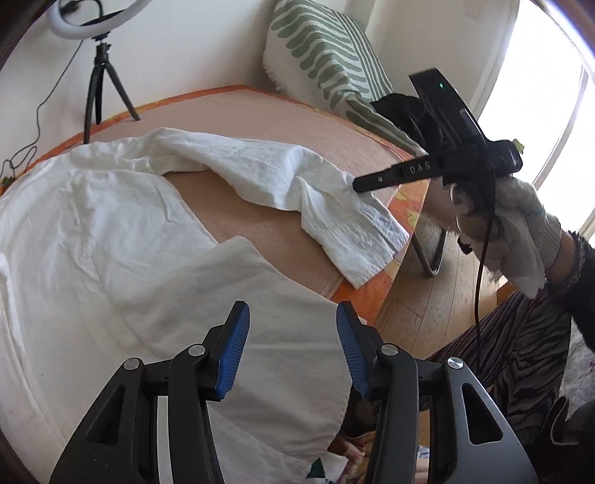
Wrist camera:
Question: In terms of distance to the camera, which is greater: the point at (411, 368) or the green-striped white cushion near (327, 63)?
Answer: The green-striped white cushion near (327, 63)

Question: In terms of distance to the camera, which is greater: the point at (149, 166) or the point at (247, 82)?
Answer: The point at (247, 82)

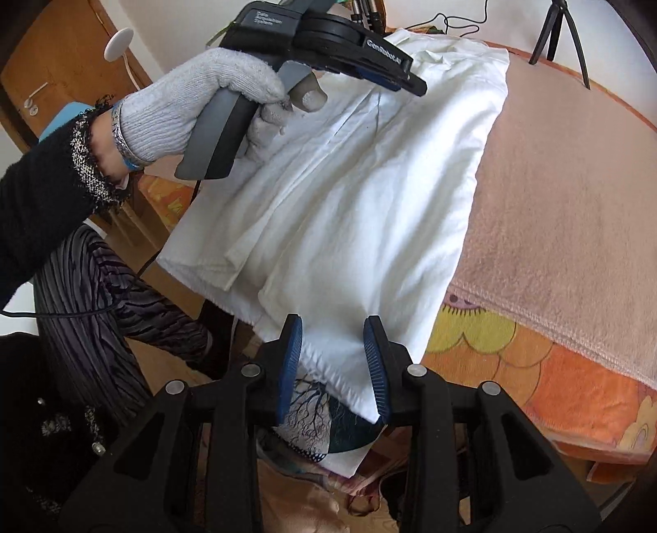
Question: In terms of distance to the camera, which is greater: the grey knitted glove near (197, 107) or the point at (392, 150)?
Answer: The point at (392, 150)

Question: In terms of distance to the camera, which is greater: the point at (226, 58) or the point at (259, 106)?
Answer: The point at (259, 106)

